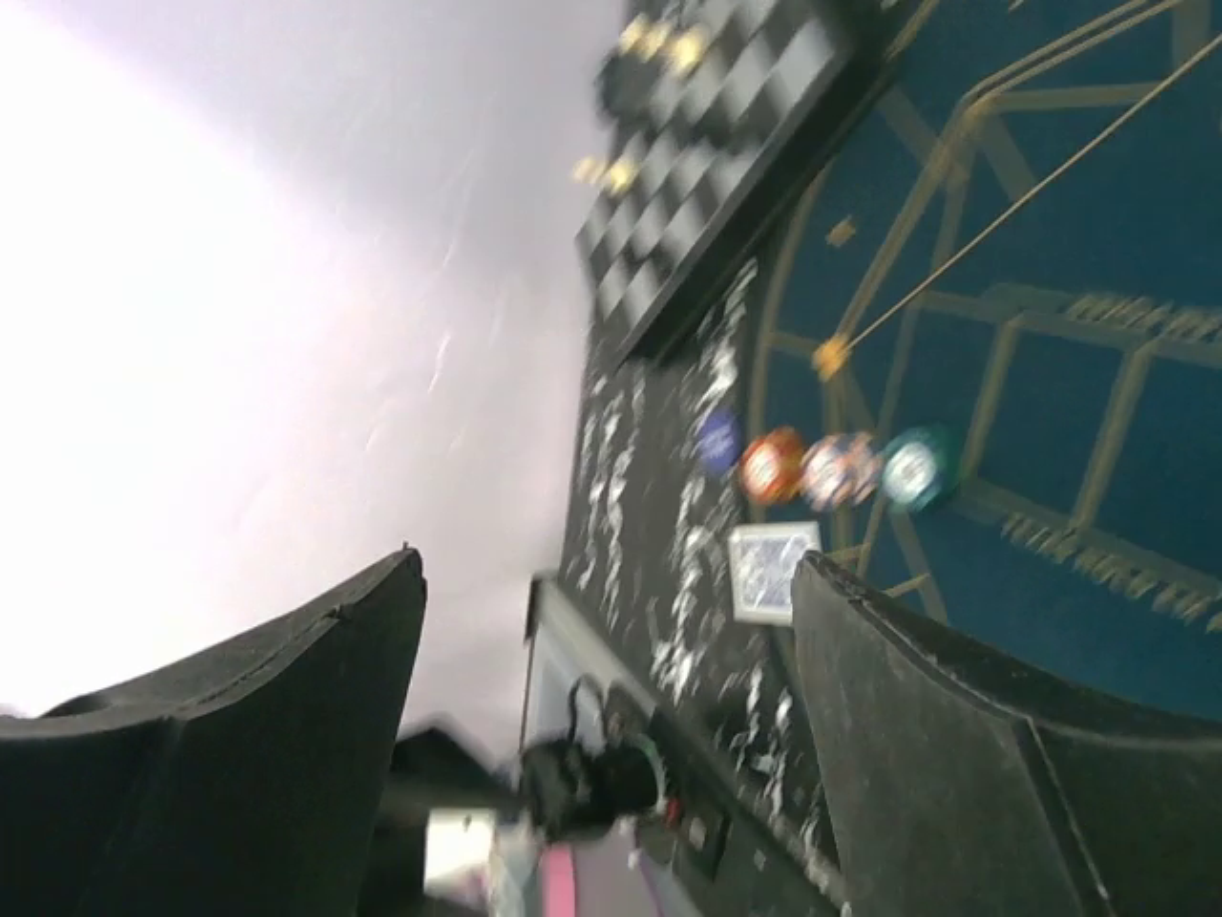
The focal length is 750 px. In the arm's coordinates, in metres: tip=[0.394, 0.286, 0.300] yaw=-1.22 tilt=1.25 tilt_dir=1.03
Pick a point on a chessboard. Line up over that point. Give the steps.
Chessboard: pixel (774, 56)
Where the gripper would land: right of the image
Offset right in the image ≈ -0.235 m
Offset up in the image ≈ 0.262 m
Image right, in the arm's axes = (cos(yaw), sin(yaw)) = (cos(-1.22), sin(-1.22)) = (0.344, -0.939)
Image up, in the arm's axes = (-sin(yaw), cos(yaw)) = (0.939, 0.344)
Move = offset right × image right + offset up × image up = -0.235 × (0.344, -0.939) + 0.262 × (0.939, 0.344) = (0.165, 0.311) m
Target = tip + move = (0.394, 0.286) + (0.165, 0.311) = (0.559, 0.597) m
Distance to move = √(0.165² + 0.311²) = 0.352 m
Lined up to begin with (within 0.02 m)? 0.352 ≥ 0.02, so no
